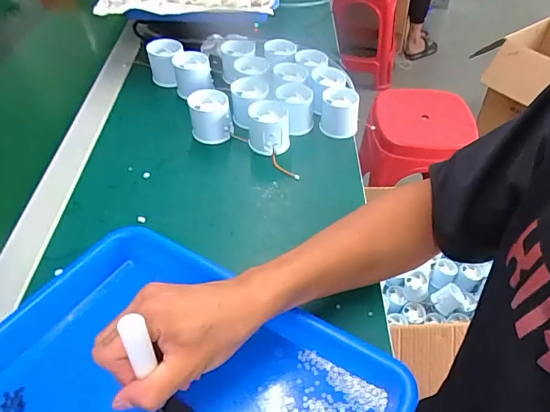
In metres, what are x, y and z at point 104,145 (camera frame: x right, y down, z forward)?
(-0.221, -0.079, 0.608)

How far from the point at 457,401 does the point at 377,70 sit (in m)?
1.74

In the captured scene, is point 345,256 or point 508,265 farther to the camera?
point 345,256

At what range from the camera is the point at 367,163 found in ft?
4.41

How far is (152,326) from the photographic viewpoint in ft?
0.99

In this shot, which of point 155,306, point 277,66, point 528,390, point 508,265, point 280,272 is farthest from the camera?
point 277,66

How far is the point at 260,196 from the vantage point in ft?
1.73

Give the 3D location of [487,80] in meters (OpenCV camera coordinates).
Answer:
(0.725, -0.426, 1.357)

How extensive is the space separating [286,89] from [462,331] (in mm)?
503

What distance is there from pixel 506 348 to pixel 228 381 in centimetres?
22.8

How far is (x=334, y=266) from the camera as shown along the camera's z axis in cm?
35.7

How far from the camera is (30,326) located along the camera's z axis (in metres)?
0.40

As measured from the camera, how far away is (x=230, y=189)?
0.54 metres

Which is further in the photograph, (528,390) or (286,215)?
(286,215)

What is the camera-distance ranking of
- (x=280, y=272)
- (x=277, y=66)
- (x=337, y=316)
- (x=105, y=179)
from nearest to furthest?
(x=280, y=272) → (x=337, y=316) → (x=105, y=179) → (x=277, y=66)

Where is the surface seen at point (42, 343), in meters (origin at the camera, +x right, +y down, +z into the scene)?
(-0.199, 0.121, 0.402)

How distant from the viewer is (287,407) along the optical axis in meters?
0.35

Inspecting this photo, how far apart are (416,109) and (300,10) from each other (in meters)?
0.40

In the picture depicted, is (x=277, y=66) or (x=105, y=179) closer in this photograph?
(x=105, y=179)

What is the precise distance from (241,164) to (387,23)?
58.81 inches

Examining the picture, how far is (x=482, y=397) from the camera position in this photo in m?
0.27

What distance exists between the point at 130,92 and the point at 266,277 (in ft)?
1.56

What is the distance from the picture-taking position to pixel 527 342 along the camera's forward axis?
233 millimetres
